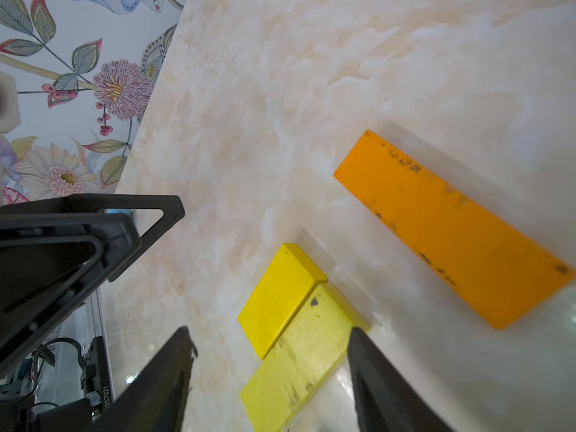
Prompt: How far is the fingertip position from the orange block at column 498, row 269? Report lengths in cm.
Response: 8.4 cm

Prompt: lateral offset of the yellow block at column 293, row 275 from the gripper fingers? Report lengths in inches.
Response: right: 0.4 in

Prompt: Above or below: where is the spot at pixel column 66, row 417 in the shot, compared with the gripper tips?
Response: below

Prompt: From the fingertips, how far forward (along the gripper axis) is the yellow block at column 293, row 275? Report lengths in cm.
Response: 4.5 cm

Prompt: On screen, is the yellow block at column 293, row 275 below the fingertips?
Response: no

